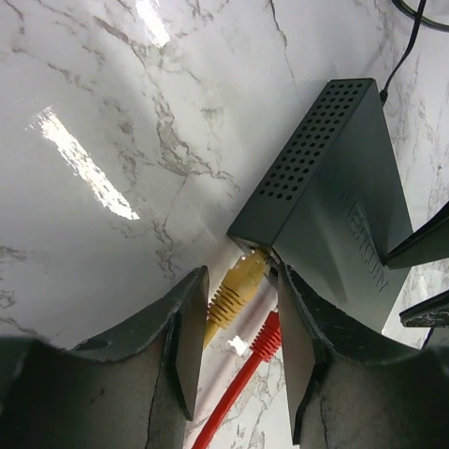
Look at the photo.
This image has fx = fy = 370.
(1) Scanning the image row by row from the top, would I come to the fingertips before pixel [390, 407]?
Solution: yes
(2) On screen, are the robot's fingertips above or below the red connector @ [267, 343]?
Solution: above
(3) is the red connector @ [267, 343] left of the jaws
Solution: no
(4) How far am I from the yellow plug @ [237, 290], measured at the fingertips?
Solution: around 0.8 cm
